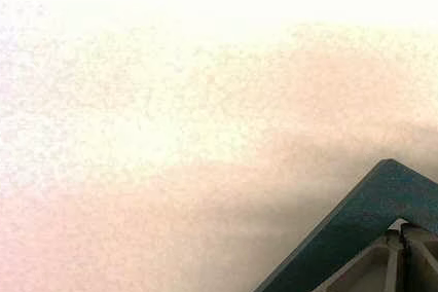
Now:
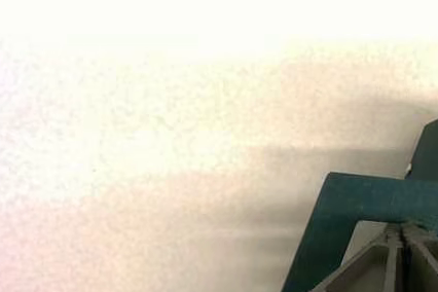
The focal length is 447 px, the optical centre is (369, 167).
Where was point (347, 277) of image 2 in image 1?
on the gripper
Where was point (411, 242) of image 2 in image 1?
on the gripper
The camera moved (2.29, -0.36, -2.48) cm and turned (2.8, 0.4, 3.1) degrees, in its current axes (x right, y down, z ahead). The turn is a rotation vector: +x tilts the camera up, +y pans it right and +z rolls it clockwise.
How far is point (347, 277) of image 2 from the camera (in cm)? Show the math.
In image 1: it moves with the camera, so can't triangulate
Estimated depth: about 9.8 cm
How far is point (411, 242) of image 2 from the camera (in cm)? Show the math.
In image 1: it moves with the camera, so can't triangulate
Estimated depth: about 12.2 cm
